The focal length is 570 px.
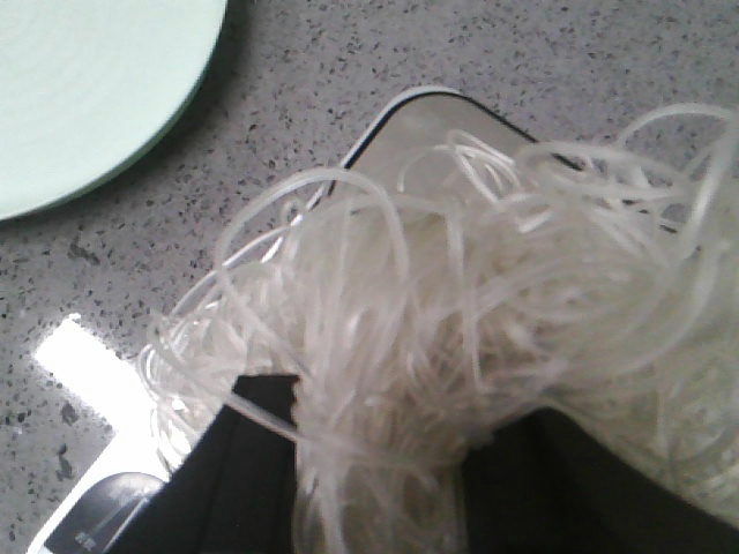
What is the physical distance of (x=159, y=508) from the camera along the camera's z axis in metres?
0.072

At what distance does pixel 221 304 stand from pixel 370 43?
0.114 meters

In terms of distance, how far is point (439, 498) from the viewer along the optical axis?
87 millimetres

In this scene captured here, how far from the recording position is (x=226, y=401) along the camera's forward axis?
3.77 inches

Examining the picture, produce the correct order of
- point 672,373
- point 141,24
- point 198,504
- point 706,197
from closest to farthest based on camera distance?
point 198,504 → point 672,373 → point 706,197 → point 141,24

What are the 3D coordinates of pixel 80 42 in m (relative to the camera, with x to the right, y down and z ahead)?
(-0.104, -0.081, 0.209)

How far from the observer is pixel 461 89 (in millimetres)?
217

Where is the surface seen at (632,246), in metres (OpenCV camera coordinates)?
(0.056, -0.004, 0.120)

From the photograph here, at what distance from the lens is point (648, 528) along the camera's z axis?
0.065 metres

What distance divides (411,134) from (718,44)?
14.2 centimetres

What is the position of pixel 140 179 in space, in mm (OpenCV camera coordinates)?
(-80, -30, 202)

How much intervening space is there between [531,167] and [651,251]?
0.145ft

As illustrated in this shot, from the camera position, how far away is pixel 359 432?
0.090m

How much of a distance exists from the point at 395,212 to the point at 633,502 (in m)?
0.065

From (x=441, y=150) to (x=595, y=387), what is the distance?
0.290 ft

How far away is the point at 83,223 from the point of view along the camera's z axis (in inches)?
7.80

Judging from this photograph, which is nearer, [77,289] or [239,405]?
[239,405]

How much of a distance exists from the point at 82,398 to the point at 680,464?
6.64 inches

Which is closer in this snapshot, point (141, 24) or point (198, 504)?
point (198, 504)

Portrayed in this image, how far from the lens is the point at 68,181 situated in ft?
0.629

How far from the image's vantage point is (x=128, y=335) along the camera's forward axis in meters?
0.190

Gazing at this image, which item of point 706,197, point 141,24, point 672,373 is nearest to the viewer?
point 672,373

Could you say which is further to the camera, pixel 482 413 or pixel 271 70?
pixel 271 70
